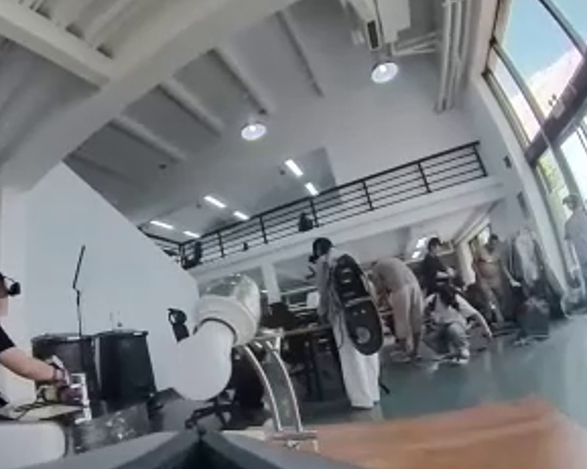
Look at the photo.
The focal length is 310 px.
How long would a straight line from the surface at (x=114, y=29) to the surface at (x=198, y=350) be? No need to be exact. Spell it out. two hundred seven centimetres
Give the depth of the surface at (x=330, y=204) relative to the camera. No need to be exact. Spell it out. seven hundred thirty-three centimetres
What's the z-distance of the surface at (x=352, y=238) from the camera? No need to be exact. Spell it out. six hundred seventy-nine centimetres
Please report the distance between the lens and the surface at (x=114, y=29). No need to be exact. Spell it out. one hundred forty-eight centimetres
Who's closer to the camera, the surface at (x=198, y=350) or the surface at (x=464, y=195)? the surface at (x=198, y=350)
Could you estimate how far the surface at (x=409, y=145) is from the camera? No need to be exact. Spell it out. six hundred ninety-three centimetres
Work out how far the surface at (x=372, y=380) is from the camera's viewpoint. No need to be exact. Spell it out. two hundred fifty-one centimetres
